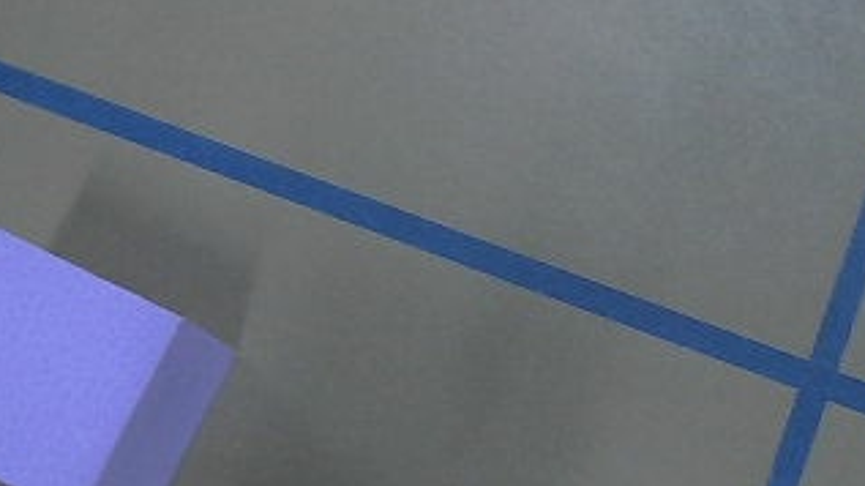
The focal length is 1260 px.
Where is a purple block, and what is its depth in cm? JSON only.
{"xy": [53, 380], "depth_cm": 34.0}
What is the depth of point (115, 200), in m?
0.410
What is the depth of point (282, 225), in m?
0.411
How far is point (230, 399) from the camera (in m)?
0.402
